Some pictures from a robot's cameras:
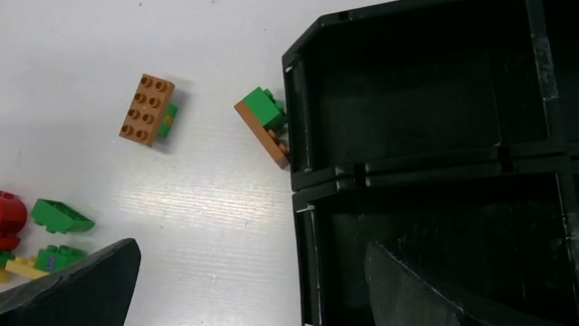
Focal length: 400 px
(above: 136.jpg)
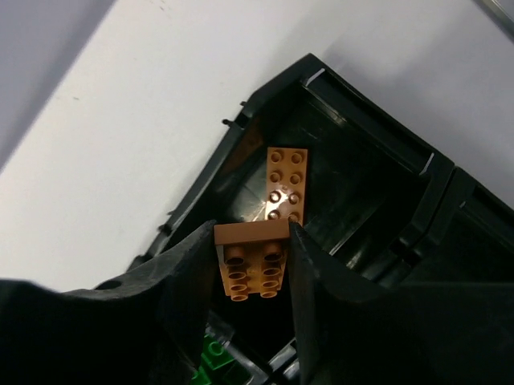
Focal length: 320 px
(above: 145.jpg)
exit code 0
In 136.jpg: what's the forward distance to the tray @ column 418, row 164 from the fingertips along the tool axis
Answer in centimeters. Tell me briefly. 10.1cm ahead.
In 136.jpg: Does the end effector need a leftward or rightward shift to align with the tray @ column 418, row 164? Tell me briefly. My answer: right.
